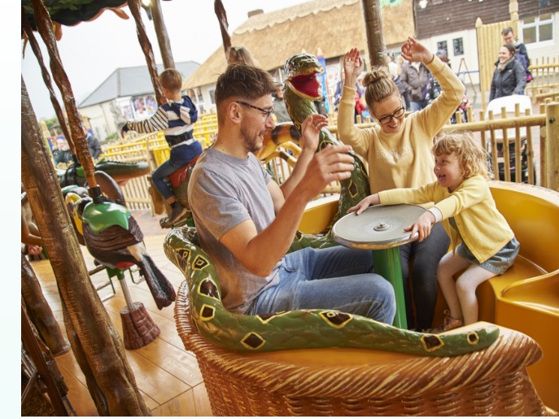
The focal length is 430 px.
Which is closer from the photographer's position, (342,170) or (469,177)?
(342,170)

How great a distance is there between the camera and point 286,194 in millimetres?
1626

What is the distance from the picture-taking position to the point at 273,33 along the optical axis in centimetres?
1254

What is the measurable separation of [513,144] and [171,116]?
2783 mm

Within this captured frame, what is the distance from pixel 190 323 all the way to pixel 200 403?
0.85m

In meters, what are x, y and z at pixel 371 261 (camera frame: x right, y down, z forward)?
(0.34, 0.19, 1.59)

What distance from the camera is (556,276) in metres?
1.47

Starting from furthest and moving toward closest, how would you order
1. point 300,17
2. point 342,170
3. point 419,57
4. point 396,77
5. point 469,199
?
point 300,17 → point 396,77 → point 419,57 → point 469,199 → point 342,170

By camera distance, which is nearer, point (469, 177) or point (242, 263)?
point (242, 263)

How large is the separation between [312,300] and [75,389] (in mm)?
1600

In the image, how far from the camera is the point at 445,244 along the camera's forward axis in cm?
183

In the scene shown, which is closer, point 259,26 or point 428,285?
point 428,285

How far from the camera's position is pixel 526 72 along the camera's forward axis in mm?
5106

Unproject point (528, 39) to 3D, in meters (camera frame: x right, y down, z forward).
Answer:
(4.48, -3.06, 7.44)

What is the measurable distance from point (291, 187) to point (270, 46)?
38.7 ft

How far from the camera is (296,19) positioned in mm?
12156

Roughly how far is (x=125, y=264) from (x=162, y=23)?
1.73 meters

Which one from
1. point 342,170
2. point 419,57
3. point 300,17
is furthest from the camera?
point 300,17

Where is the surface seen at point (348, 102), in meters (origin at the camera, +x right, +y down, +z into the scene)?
(0.32, -0.49, 1.96)

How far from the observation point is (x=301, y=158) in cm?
162

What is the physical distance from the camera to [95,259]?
107 inches

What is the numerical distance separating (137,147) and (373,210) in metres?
8.08

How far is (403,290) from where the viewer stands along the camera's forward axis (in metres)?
1.56
